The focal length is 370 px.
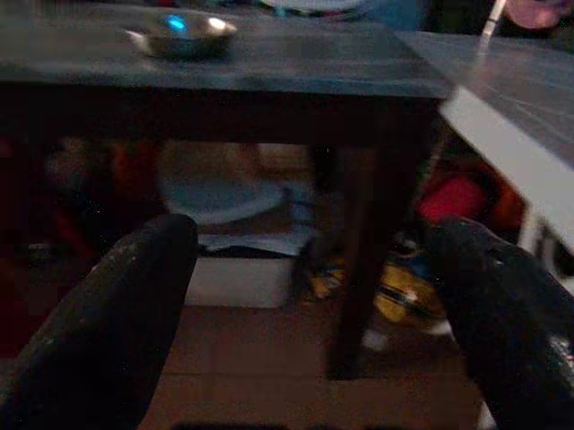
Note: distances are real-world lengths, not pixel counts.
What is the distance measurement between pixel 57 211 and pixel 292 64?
726 mm

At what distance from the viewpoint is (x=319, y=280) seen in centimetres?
95.1

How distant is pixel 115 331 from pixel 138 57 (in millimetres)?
446

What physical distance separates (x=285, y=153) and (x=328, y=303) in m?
0.449

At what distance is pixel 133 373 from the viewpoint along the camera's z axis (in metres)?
0.067

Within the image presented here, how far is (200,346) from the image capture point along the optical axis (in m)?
0.870

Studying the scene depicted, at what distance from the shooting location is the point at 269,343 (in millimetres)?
884

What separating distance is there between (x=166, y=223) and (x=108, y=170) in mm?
1052

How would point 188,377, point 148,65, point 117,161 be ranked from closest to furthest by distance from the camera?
point 148,65 → point 188,377 → point 117,161

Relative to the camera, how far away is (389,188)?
504 millimetres

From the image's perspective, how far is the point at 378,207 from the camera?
0.522 meters

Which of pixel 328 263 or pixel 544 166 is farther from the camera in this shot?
pixel 328 263

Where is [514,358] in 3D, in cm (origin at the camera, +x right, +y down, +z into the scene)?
(4.0, 2.6, 6.5)

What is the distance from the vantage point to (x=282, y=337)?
89.7cm

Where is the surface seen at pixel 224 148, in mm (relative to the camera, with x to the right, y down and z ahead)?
(-194, -196, 1079)

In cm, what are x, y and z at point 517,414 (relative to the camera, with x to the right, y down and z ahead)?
(4.0, 3.6, 6.4)

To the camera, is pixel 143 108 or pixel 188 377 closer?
pixel 143 108

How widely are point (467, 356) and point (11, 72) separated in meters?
0.492

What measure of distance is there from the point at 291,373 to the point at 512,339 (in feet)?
2.777

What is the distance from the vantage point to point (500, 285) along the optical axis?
0.070 meters

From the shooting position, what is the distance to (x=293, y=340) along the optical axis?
891mm

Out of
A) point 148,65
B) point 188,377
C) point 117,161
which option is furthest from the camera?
point 117,161

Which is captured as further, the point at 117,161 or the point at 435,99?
the point at 117,161
